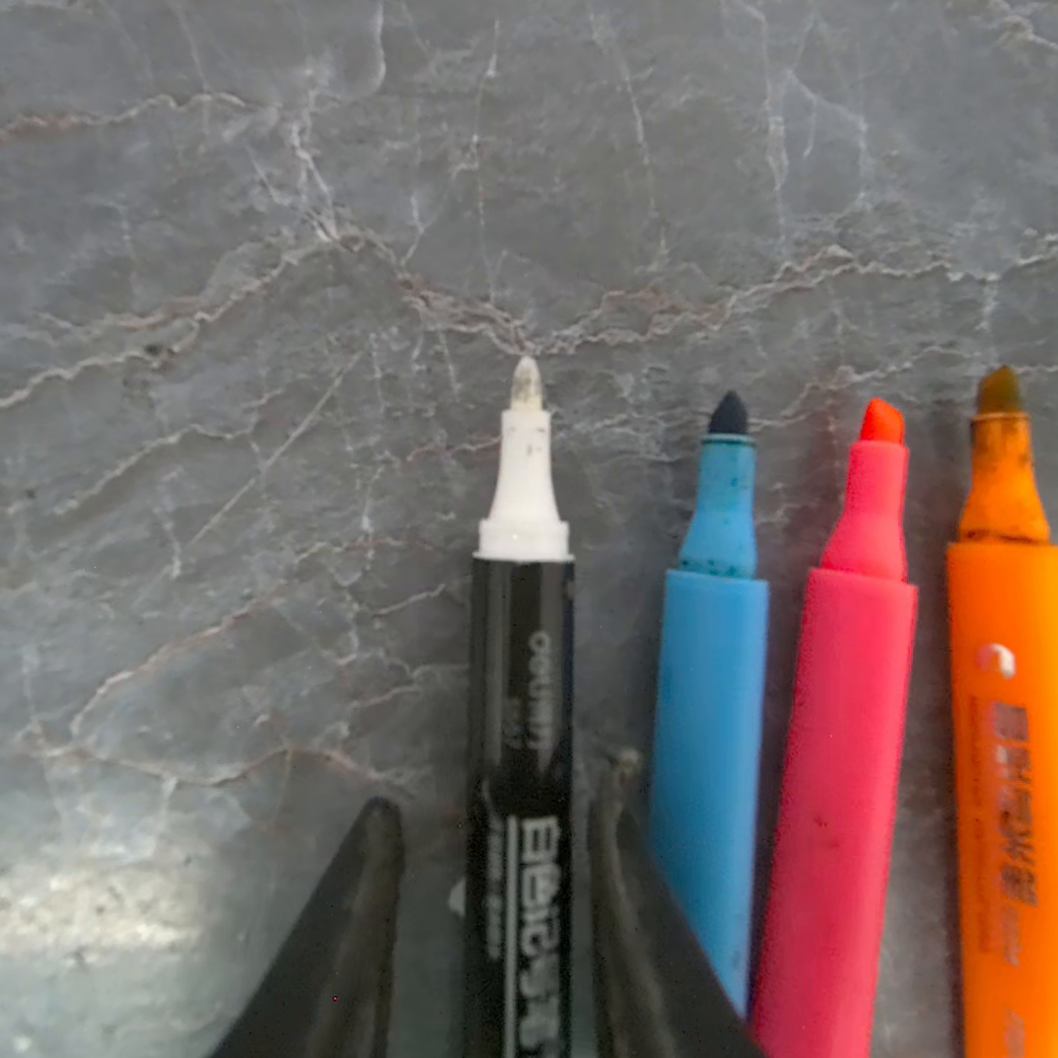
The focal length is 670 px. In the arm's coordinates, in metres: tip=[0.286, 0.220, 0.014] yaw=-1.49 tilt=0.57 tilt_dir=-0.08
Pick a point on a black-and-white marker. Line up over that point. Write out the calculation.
Black-and-white marker: pixel (523, 689)
Where the gripper would land: (485, 845)
Gap right in the picture ≈ 0.004 m
Gap up in the picture ≈ 0.022 m
Picture right, in the arm's axes = (cos(yaw), sin(yaw)) = (cos(-1.49), sin(-1.49)) = (0.081, -0.997)
Picture up, in the arm's axes = (-sin(yaw), cos(yaw)) = (0.997, 0.081)
Move = gap right · picture right + gap up · picture up = 0.004 · (0.081, -0.997) + 0.022 · (0.997, 0.081) = (0.022, -0.002) m
Goal = tip + move = (0.286, 0.220) + (0.022, -0.002) = (0.308, 0.218) m
Distance to move = √(0.022² + (-0.002)²) = 0.022 m
Lined up before the move (within 0.02 m)? 0.022 ≥ 0.02, so no
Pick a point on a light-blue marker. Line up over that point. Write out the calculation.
Light-blue marker: pixel (713, 689)
Where the gripper would land: (485, 845)
Gap right in the picture ≈ 0.030 m
Gap up in the picture ≈ 0.022 m
Picture right, in the arm's axes = (cos(yaw), sin(yaw)) = (cos(-1.49), sin(-1.49)) = (0.081, -0.997)
Picture up, in the arm's axes = (-sin(yaw), cos(yaw)) = (0.997, 0.081)
Move = gap right · picture right + gap up · picture up = 0.030 · (0.081, -0.997) + 0.022 · (0.997, 0.081) = (0.024, -0.028) m
Goal = tip + move = (0.286, 0.220) + (0.024, -0.028) = (0.310, 0.192) m
Distance to move = √(0.024² + (-0.028)²) = 0.037 m
Lined up before the move (within 0.02 m)? 0.037 ≥ 0.02, so no
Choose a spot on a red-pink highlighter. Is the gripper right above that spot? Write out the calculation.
Red-pink highlighter: pixel (853, 709)
Where the gripper would land: (485, 845)
Gap right in the picture ≈ 0.051 m
Gap up in the picture ≈ 0.019 m
Picture right, in the arm's axes = (cos(yaw), sin(yaw)) = (cos(-1.49), sin(-1.49)) = (0.081, -0.997)
Picture up, in the arm's axes = (-sin(yaw), cos(yaw)) = (0.997, 0.081)
Move = gap right · picture right + gap up · picture up = 0.051 · (0.081, -0.997) + 0.019 · (0.997, 0.081) = (0.023, -0.049) m
Goal = tip + move = (0.286, 0.220) + (0.023, -0.049) = (0.309, 0.171) m
Distance to move = √(0.023² + (-0.049)²) = 0.054 m
Lined up (within 0.02 m)? 0.054 ≥ 0.02, so no
